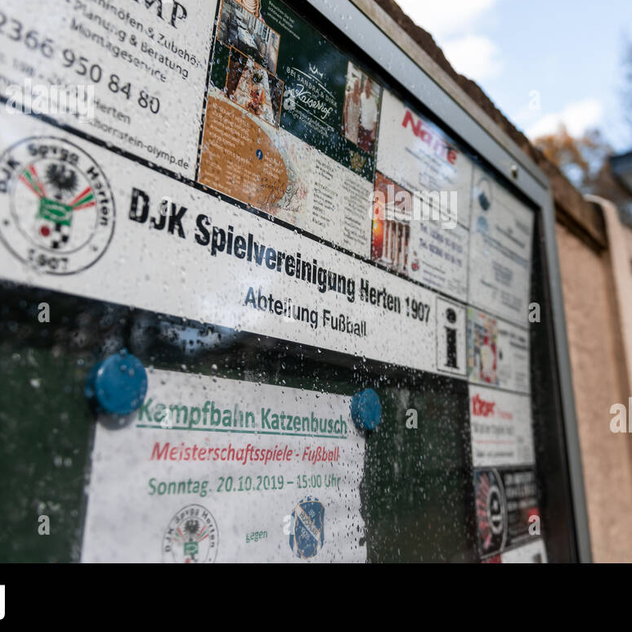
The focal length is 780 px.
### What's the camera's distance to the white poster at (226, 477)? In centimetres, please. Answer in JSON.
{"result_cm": 49.7}

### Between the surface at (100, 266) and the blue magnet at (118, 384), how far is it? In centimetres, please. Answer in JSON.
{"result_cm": 6.9}

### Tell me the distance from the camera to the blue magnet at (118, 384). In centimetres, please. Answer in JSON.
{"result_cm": 44.6}

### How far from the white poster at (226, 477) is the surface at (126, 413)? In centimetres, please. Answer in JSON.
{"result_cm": 8.5}

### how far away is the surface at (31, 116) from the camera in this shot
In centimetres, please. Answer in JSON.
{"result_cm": 43.2}

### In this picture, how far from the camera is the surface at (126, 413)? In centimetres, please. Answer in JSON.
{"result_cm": 44.8}

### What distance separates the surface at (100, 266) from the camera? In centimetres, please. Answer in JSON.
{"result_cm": 45.1}

